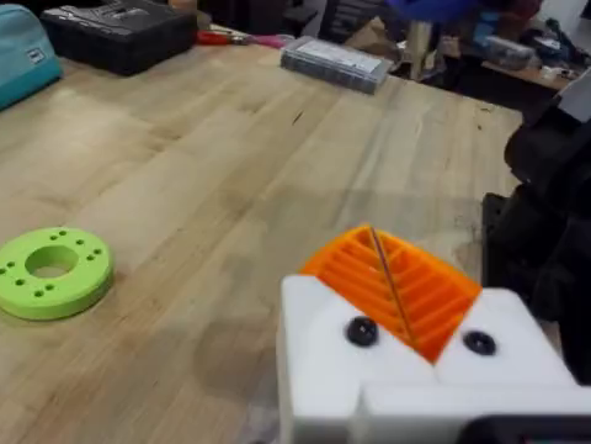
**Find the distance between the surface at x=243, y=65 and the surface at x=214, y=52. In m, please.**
It's about 0.077 metres.

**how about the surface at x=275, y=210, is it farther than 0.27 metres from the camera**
Yep

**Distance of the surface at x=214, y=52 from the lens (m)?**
Estimated at 0.855 metres.

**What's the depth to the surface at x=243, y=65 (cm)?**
82.3 centimetres or so.

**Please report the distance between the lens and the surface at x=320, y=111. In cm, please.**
Somewhere near 72.5 centimetres.

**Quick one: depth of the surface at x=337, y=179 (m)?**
0.567 metres from the camera.

